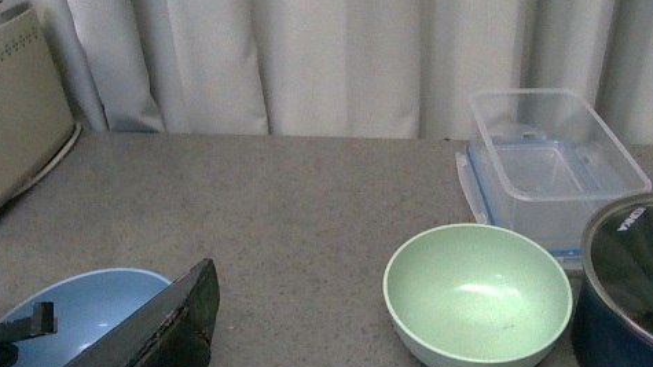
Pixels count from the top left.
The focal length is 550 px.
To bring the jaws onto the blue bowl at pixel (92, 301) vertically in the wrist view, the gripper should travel 234 mm down.
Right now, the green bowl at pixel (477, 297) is 359 mm from the gripper tips.
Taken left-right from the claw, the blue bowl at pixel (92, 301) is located 231 mm to the left.
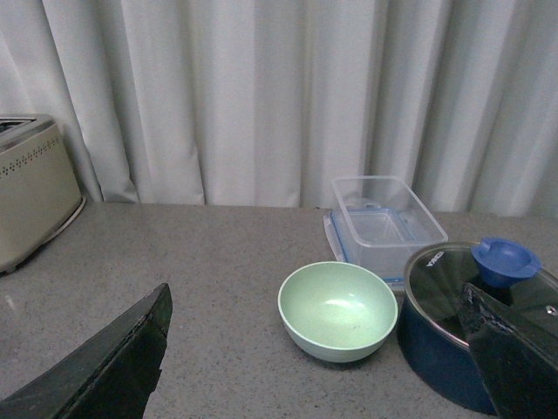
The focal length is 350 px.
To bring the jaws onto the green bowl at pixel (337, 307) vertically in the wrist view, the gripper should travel 254 mm down.
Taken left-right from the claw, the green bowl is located 65 mm to the right.
